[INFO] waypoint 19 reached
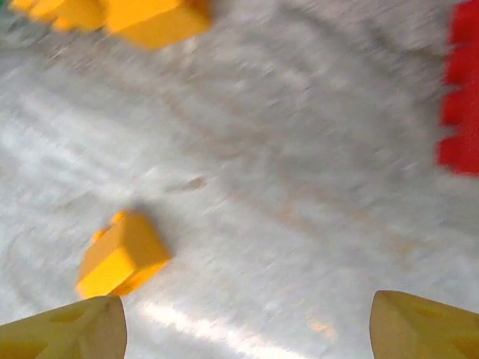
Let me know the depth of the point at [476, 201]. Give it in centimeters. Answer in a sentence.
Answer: Seen from the camera, the point at [476, 201] lies at a depth of 15.9 centimeters.
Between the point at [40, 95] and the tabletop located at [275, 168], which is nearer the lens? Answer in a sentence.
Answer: Between the tabletop located at [275, 168] and the point at [40, 95], the one that comes first in depth is the tabletop located at [275, 168].
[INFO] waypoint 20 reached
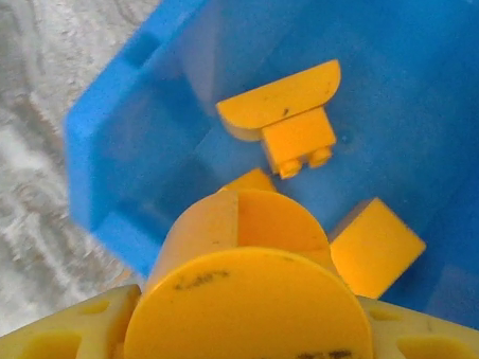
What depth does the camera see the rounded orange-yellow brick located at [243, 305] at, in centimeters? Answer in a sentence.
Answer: The rounded orange-yellow brick located at [243, 305] appears at a camera distance of 6.3 centimeters.
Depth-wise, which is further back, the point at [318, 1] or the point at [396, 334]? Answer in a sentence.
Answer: Of the point at [318, 1] and the point at [396, 334], the camera is farther from the point at [318, 1].
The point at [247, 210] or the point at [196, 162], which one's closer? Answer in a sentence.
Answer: Between the point at [196, 162] and the point at [247, 210], the one that comes first in depth is the point at [247, 210].
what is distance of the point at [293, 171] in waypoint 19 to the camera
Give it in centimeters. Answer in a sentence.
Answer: The point at [293, 171] in waypoint 19 sits 18.7 centimeters from the camera.
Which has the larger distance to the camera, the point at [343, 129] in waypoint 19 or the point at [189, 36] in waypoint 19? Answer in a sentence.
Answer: Measured from the camera, the farther of the point at [343, 129] in waypoint 19 and the point at [189, 36] in waypoint 19 is the point at [189, 36] in waypoint 19.
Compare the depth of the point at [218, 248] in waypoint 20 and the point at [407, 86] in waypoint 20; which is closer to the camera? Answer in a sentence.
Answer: From the camera's viewpoint, the closer of the point at [218, 248] in waypoint 20 and the point at [407, 86] in waypoint 20 is the point at [218, 248] in waypoint 20.
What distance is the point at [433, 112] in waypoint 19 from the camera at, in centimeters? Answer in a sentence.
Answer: The depth of the point at [433, 112] in waypoint 19 is 16.5 centimeters.
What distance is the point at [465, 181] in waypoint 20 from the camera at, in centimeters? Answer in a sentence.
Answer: From where the picture was taken, the point at [465, 181] in waypoint 20 is about 21.2 centimeters away.
